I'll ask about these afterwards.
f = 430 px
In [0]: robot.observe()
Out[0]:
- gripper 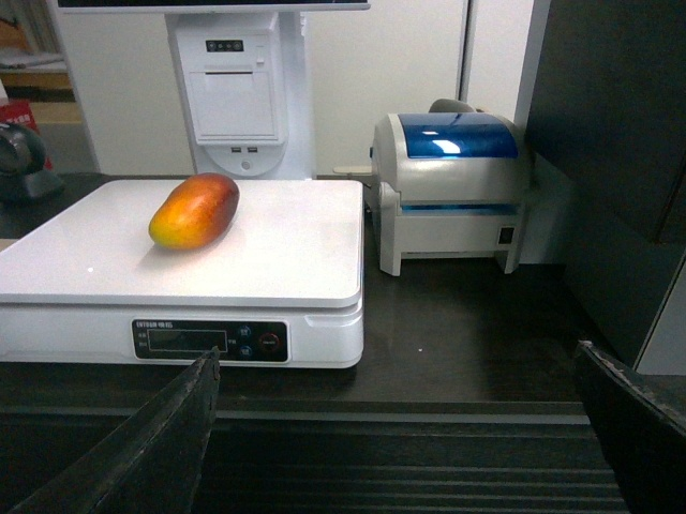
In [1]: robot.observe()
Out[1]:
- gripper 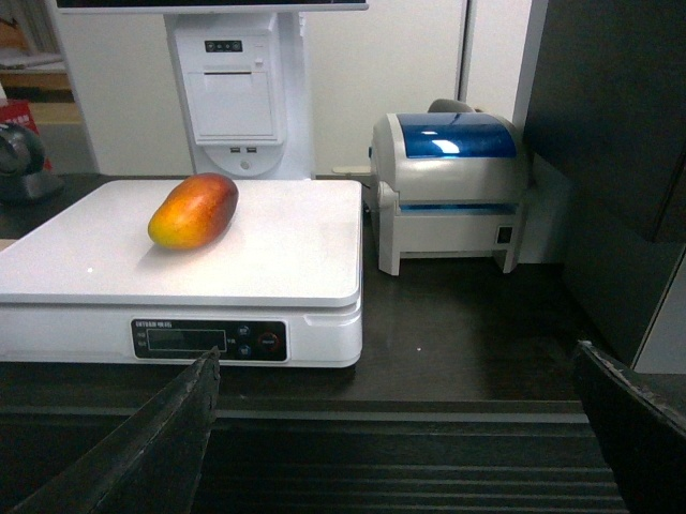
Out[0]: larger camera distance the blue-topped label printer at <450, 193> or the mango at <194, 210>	blue-topped label printer
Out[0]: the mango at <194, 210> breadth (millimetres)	60
